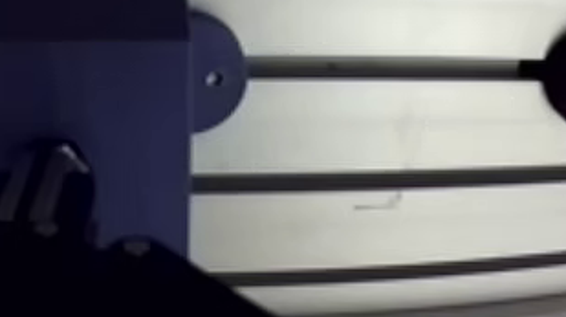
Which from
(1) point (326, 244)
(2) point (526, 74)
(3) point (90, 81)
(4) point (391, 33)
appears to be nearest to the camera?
(3) point (90, 81)

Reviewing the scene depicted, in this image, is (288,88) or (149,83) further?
(288,88)

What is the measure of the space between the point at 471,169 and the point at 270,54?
0.109 m

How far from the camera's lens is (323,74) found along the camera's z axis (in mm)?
265

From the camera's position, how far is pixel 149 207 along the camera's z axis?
0.192 m

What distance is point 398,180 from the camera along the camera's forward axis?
0.294m

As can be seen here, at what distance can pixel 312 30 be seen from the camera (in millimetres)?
251

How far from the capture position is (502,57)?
0.905 feet

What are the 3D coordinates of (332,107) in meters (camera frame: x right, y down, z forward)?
(0.019, -0.019, 0.269)

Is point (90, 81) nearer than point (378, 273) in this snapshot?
Yes

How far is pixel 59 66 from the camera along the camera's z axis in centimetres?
16.8

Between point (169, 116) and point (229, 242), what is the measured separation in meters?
0.122

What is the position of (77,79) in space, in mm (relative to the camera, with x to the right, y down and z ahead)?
(-51, -20, 171)

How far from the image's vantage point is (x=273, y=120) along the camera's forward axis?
0.267m

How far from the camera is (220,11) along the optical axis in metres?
0.242

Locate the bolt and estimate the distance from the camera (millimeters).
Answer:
[74, 160], 175 millimeters

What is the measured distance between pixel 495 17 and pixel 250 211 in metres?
0.125
